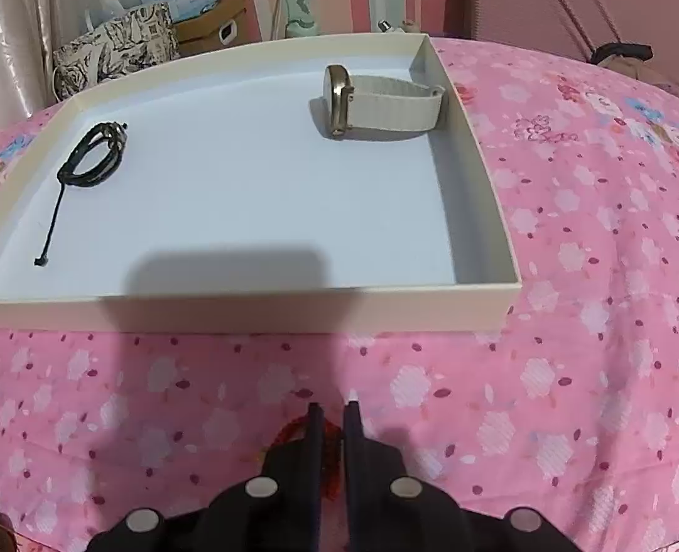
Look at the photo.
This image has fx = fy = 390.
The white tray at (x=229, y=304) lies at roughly 13.9cm from the camera.
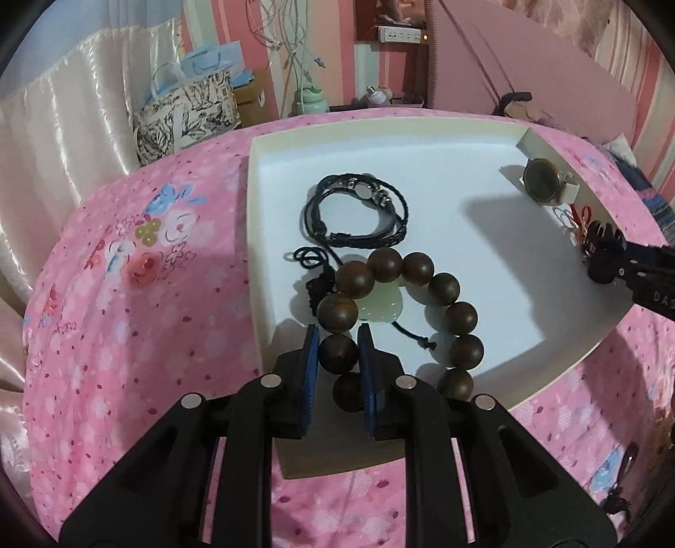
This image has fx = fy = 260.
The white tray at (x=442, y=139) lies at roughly 23.7cm from the camera.
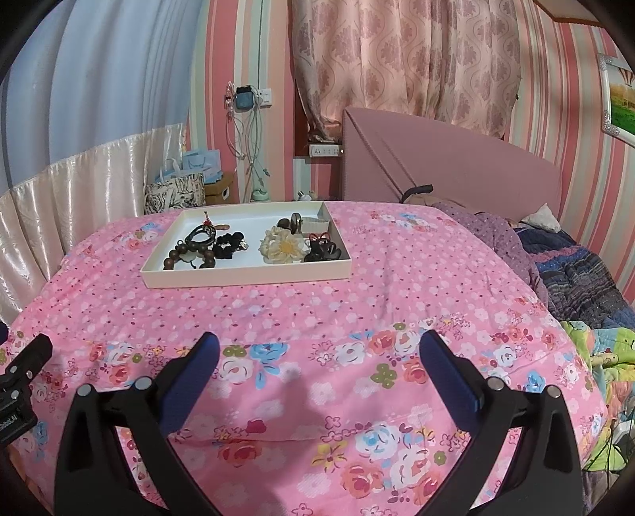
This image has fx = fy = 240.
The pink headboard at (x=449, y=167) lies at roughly 113.8cm from the camera.
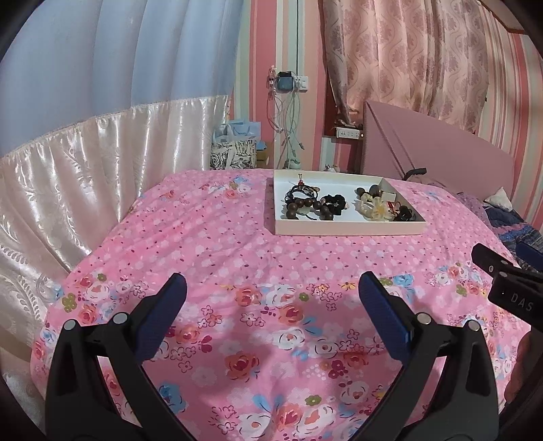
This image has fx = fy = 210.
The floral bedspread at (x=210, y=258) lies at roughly 32.0cm from the camera.
